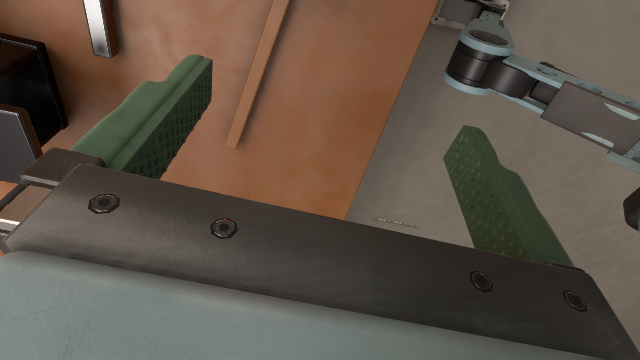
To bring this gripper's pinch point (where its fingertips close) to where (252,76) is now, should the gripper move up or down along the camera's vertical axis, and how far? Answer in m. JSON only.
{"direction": "up", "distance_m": 0.054}

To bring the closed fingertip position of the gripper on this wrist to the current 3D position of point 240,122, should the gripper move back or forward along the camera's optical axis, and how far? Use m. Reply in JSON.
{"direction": "forward", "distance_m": 0.151}

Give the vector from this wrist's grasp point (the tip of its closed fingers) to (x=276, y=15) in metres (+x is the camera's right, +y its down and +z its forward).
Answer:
(-0.039, -0.088, 0.092)

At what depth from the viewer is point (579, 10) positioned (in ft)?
3.081

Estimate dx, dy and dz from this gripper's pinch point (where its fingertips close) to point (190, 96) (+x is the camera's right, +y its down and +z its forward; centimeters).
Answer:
(-5.4, 0.0, -3.0)

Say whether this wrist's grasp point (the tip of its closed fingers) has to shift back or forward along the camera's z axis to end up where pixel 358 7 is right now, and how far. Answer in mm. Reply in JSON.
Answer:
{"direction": "forward", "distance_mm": 96}

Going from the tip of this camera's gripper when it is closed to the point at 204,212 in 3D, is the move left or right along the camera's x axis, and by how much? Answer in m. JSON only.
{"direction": "left", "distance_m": 0.029}

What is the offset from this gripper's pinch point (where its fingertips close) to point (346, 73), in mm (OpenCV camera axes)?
(14, -58, 129)

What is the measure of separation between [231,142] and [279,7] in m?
0.129

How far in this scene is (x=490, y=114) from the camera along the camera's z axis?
116.0 cm

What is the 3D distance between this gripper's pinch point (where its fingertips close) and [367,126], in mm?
167

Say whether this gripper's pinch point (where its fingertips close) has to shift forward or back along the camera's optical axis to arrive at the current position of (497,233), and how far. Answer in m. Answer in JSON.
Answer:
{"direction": "back", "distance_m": 0.040}

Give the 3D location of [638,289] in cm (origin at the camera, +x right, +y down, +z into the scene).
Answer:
(175.4, 60.3, 184.4)

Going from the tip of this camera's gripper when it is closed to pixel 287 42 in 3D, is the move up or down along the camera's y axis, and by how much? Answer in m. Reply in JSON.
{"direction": "up", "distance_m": 0.078}

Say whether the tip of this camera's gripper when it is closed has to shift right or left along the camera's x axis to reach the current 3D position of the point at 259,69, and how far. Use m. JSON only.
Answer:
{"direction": "left", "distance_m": 0.056}

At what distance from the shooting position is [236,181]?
36.1cm

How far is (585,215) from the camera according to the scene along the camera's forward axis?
1.474 m

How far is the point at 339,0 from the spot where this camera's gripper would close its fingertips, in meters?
0.137
